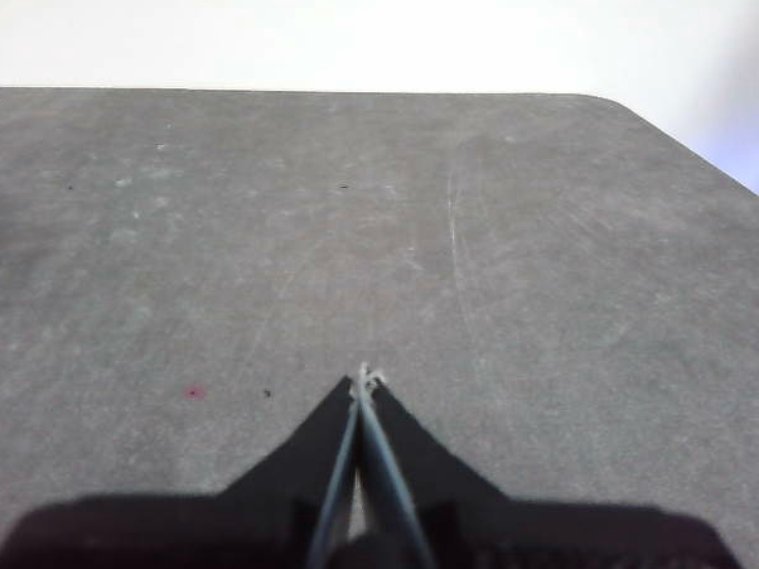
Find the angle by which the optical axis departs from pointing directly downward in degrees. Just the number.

56

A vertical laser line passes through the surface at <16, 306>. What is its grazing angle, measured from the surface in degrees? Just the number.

90

